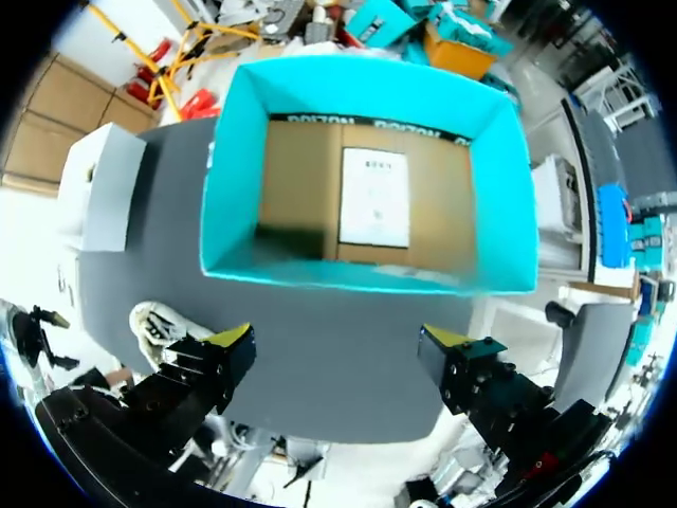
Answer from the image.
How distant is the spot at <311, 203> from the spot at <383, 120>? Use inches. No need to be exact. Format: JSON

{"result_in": 7}

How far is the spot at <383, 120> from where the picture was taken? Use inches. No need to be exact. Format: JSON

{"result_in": 13}

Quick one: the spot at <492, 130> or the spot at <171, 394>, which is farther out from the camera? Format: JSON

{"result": "spot at <492, 130>"}

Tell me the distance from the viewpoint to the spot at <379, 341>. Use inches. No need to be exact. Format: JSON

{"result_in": 14}

